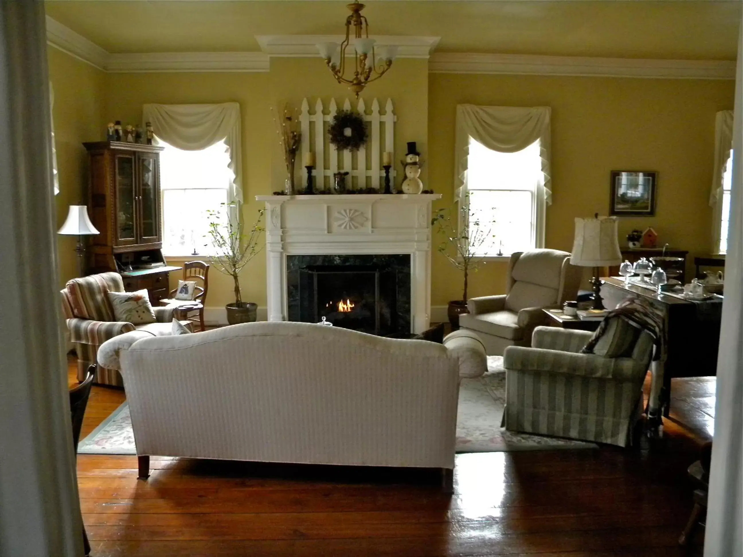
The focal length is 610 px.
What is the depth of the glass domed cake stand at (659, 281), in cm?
420.7
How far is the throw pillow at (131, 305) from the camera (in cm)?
481.2
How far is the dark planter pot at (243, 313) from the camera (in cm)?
646.5
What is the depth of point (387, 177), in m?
6.016
